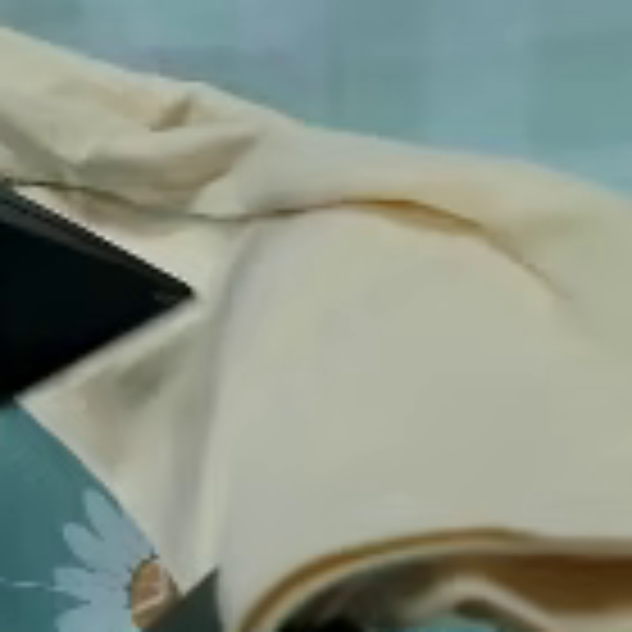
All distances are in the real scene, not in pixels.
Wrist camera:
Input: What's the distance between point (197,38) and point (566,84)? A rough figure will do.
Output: Just about 153 mm.
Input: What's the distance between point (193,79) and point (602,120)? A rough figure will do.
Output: Just about 166 mm.
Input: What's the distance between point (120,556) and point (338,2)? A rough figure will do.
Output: Just about 246 mm.
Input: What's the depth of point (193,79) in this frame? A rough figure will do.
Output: Roughly 439 mm from the viewpoint.
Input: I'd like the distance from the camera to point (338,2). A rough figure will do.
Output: Somewhere near 412 mm.
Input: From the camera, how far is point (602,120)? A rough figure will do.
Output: Around 370 mm.
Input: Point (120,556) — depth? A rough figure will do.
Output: It's roughly 444 mm from the lens.
